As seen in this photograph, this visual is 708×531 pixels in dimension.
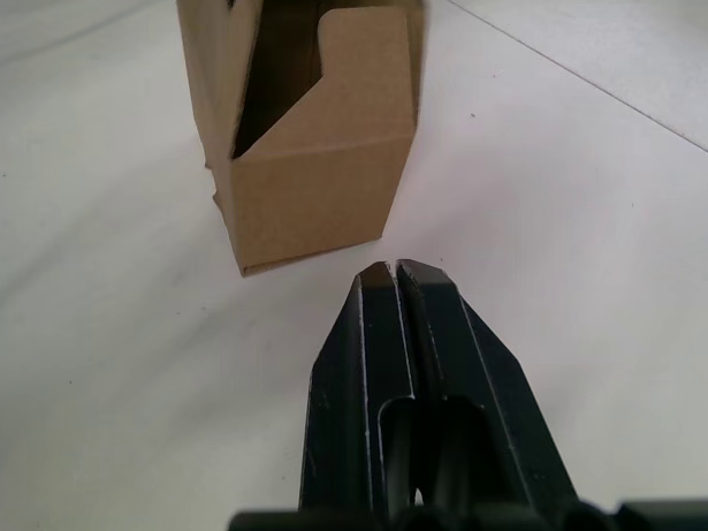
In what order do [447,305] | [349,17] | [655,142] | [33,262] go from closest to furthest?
[447,305] < [349,17] < [33,262] < [655,142]

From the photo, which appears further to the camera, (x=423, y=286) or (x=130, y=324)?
(x=130, y=324)

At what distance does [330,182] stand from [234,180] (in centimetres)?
3.4

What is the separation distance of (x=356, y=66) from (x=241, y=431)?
0.407 feet

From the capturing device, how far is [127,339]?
6.64 inches

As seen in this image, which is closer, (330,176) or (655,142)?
(330,176)

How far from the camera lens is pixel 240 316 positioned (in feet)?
0.581

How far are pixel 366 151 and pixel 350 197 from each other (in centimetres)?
2.3

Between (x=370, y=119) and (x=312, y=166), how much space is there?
2.4 centimetres

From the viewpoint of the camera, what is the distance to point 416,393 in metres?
0.063

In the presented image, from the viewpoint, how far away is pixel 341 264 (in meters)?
0.193

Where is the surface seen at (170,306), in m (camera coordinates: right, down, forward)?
(-0.072, 0.016, 0.178)

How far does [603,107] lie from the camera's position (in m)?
0.278

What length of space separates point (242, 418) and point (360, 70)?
0.121 m

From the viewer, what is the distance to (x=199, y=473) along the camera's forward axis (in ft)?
0.473

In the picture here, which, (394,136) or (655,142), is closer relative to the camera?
(394,136)

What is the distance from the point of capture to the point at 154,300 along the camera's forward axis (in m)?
0.179

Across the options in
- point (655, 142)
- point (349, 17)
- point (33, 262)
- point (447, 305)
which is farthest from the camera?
point (655, 142)

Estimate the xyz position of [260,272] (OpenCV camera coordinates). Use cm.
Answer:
(-3.9, 0.3, 18.8)

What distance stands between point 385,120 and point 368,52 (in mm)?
21

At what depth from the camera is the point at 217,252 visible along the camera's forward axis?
0.193 m

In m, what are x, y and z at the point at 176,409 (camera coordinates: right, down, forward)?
(-0.061, 0.050, 0.155)

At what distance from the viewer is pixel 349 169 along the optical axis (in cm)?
15.3
